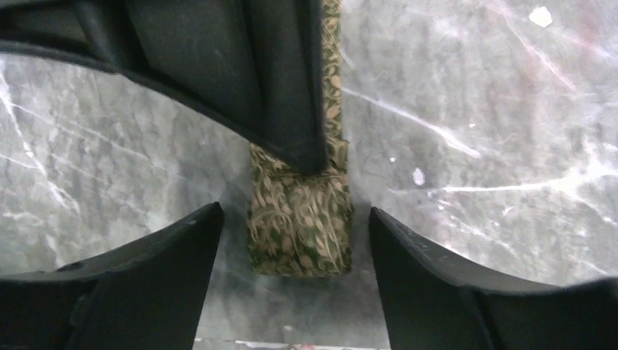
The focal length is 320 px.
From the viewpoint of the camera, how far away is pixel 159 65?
0.297 ft

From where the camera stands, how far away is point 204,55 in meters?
0.09

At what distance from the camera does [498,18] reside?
0.16 metres

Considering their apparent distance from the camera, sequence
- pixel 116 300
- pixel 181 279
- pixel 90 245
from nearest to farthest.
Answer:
pixel 116 300, pixel 181 279, pixel 90 245

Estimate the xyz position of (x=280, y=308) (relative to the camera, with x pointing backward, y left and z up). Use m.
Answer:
(-0.151, 0.013, -0.063)

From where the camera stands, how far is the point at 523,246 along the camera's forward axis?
0.15 meters

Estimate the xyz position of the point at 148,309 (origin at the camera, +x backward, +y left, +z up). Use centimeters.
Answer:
(-8.2, 4.2, -3.5)

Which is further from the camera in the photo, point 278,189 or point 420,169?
point 420,169

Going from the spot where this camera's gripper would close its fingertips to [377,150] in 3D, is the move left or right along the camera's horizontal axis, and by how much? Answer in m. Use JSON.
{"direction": "right", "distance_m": 0.040}

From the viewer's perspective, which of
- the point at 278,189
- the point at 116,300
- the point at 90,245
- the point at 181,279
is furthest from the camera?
the point at 90,245

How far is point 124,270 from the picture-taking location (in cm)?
7.3

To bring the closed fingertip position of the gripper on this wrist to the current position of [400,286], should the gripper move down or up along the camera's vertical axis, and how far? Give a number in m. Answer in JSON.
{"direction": "down", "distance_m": 0.018}

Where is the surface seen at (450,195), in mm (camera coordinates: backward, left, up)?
(-155, -70, -9)

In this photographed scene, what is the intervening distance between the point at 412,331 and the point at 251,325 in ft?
0.29

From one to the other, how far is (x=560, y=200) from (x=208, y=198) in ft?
0.57

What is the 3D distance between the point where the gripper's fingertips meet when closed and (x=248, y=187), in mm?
27

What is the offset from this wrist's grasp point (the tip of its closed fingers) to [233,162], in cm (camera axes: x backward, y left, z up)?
(-0.7, 3.1, 2.4)

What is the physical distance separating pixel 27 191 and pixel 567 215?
269 millimetres

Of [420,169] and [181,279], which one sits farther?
[420,169]

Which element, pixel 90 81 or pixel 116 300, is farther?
pixel 90 81

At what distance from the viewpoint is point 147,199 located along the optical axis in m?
0.15

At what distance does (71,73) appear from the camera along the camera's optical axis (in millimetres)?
160

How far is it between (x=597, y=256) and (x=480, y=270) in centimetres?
12.5

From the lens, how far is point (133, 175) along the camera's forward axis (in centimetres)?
15.6

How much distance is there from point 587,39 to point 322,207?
16.6 cm

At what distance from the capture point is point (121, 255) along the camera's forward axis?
0.280 feet

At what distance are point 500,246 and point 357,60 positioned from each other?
0.382 ft
